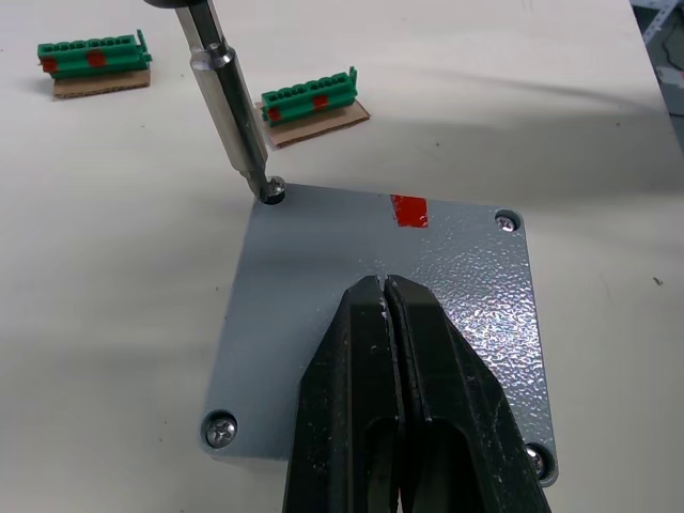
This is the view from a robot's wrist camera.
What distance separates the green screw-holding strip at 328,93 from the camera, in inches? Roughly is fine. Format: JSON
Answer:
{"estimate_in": 8}
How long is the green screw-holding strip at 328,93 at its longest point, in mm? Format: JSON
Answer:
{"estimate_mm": 46}
